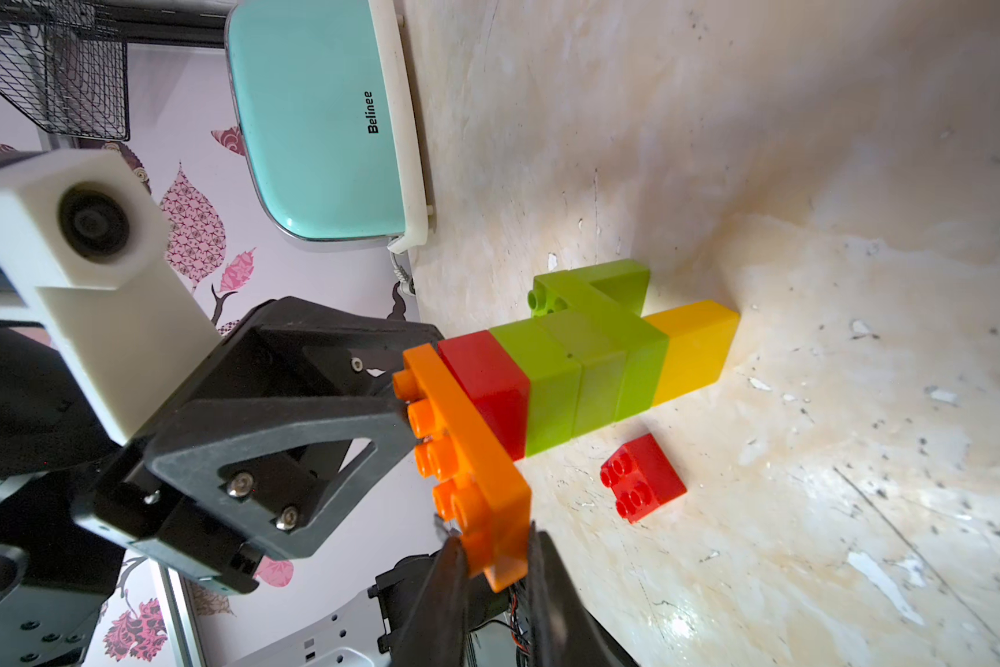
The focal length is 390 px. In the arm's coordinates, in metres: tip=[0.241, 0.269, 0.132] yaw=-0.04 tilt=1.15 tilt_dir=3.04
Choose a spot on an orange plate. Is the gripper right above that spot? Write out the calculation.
Orange plate: pixel (484, 495)
Spot straight below the gripper: (804, 429)
Error right in the image ≈ -0.001 m
Error up in the image ≈ 0.019 m, after correcting for the viewing angle (in raw pixels, the point is below the landing spot)
Image right, in the arm's axes = (cos(yaw), sin(yaw)) = (cos(-0.04), sin(-0.04)) = (0.999, -0.040)
Image up, in the arm's axes = (-sin(yaw), cos(yaw)) = (0.040, 0.999)
Move = error right × image right + error up × image up = -0.001 × (0.999, -0.040) + 0.019 × (0.040, 0.999) = (0.000, 0.019) m
Target = tip + move = (0.241, 0.269) + (0.000, 0.019) = (0.241, 0.288) m
Distance to move = √(0.000² + 0.019²) = 0.019 m
Lined up (within 0.02 m)? 0.019 < 0.02, so yes
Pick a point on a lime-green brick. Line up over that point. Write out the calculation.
Lime-green brick: pixel (553, 371)
Spot straight below the gripper: (804, 429)
Error right in the image ≈ -0.032 m
Error up in the image ≈ 0.025 m
Image right, in the arm's axes = (cos(yaw), sin(yaw)) = (cos(-0.04), sin(-0.04)) = (0.999, -0.040)
Image up, in the arm's axes = (-sin(yaw), cos(yaw)) = (0.040, 0.999)
Move = error right × image right + error up × image up = -0.032 × (0.999, -0.040) + 0.025 × (0.040, 0.999) = (-0.031, 0.026) m
Target = tip + move = (0.241, 0.269) + (-0.031, 0.026) = (0.210, 0.295) m
Distance to move = √((-0.031)² + 0.026²) = 0.040 m
Already lined up (within 0.02 m)? 0.040 ≥ 0.02, so no
